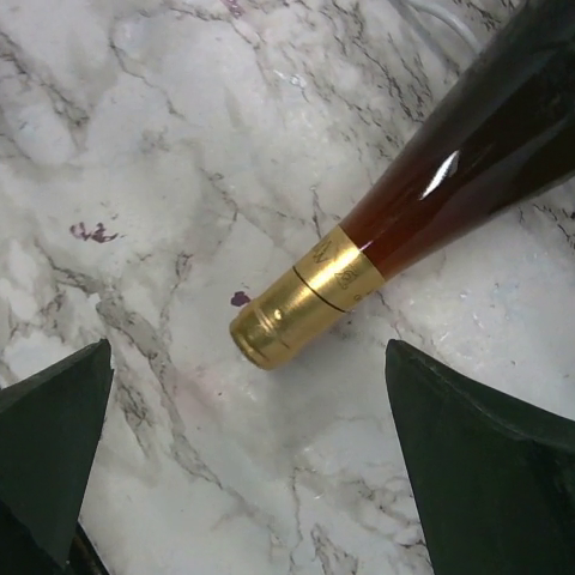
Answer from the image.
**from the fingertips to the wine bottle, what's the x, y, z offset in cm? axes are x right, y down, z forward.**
(9.9, -8.2, 0.2)

